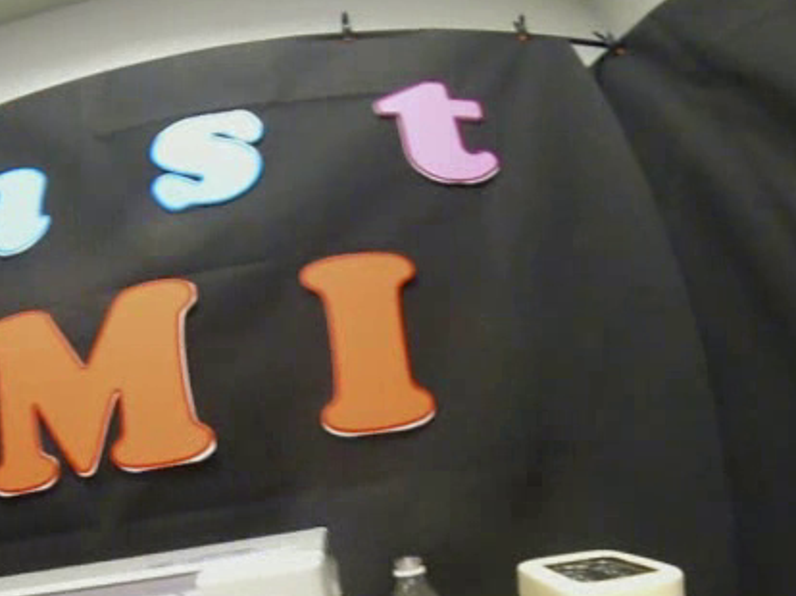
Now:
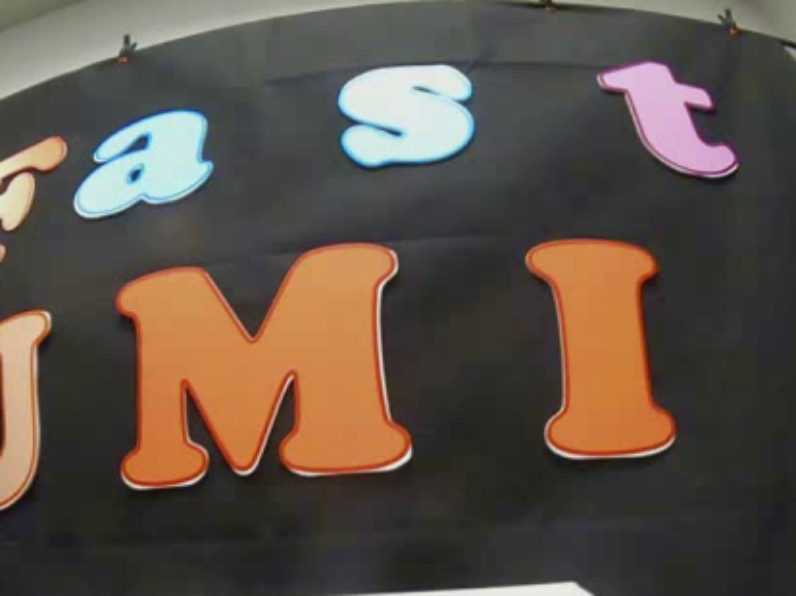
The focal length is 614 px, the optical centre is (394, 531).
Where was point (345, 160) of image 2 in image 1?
[155, 206]
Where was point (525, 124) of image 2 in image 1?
[309, 156]
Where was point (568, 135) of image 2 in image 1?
[345, 162]
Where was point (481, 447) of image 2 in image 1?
[268, 434]
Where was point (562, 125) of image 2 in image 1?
[340, 153]
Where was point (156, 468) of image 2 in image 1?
[17, 478]
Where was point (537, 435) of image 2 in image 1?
[316, 420]
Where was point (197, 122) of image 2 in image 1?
[37, 178]
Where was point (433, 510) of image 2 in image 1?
[238, 491]
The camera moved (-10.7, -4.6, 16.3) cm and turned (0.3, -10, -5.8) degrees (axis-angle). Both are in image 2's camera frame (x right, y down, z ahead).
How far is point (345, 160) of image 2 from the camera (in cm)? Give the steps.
Match in image 1: (155, 206)
Lens distortion: too large to triangulate
Estimated depth ≈ 66.9 cm
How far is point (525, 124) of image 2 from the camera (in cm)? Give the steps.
Match in image 1: (309, 156)
Lens distortion: too large to triangulate
Estimated depth ≈ 65.0 cm
